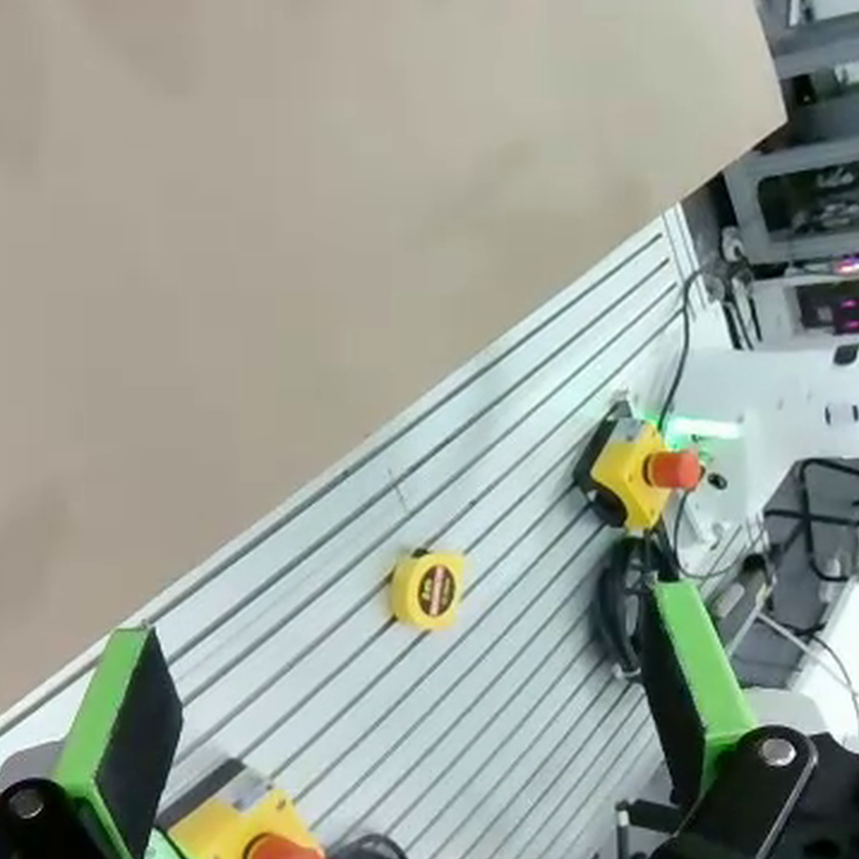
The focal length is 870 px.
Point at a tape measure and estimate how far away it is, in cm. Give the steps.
Position in the image: (430, 577)
Edges: (424, 629), (430, 553)
Size in pixels = sqrt((430 - 424)^2 + (629 - 553)^2) = 76 px
Physical size ≈ 5.9 cm
Depth = focal length * physical size / size in pixels = 870 * 5.9 / 76 = 67.5 cm
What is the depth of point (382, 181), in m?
0.469
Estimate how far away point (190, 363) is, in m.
0.387
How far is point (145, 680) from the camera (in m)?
0.130
